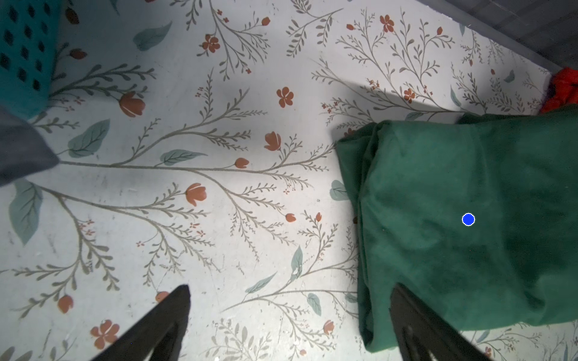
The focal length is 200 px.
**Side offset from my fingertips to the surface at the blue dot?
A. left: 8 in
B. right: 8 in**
B.

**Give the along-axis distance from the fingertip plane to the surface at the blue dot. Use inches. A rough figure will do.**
4 in

